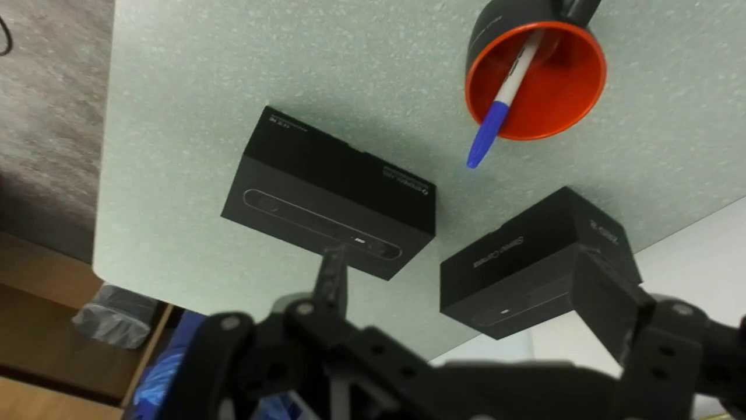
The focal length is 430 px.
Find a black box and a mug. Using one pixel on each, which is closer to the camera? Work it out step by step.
Black box: pixel (322, 196), depth ≈ 40.6 cm
Mug: pixel (560, 88), depth ≈ 32.2 cm
Compare the depths: 32.2 < 40.6
Answer: mug
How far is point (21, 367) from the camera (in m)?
1.698
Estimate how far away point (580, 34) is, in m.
0.256
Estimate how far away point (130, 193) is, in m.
0.560
